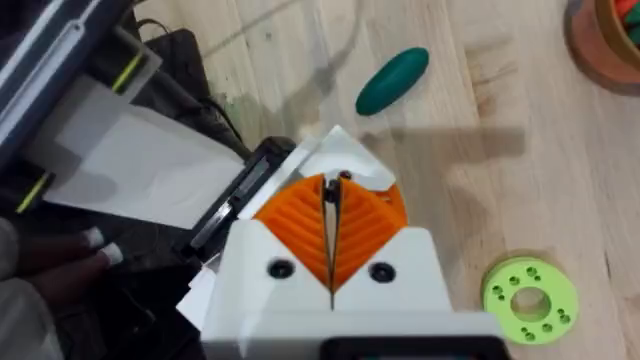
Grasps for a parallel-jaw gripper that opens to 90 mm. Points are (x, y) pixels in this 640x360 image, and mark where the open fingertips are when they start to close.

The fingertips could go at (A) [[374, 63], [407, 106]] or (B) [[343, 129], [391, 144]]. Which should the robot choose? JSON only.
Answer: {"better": "A", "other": "misses"}

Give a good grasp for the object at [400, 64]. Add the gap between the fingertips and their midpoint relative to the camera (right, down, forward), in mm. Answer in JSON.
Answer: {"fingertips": [[373, 65], [409, 104]], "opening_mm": 55, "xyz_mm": [71, -95, 387]}

